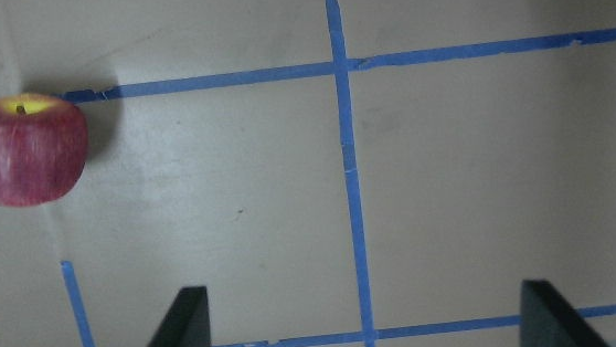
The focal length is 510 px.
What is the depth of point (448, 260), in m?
0.433
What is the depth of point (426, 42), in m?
0.383
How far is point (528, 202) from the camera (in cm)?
41.9
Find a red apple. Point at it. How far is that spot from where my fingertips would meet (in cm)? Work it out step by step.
Where the fingertips would meet: at (361, 296), depth ≈ 16.0 cm
Red apple: at (28, 139), depth ≈ 33.3 cm
Forward = object depth - fingertip depth = 33.3 - 16.0 = 17.3 cm
Right of the fingertips ≈ -20.4 cm
Down from the fingertips ≈ -3.9 cm
Distance = √(forward² + right² + down²) = √(17.3² + (-20.4)² + (-3.9)²) = 27.0 cm
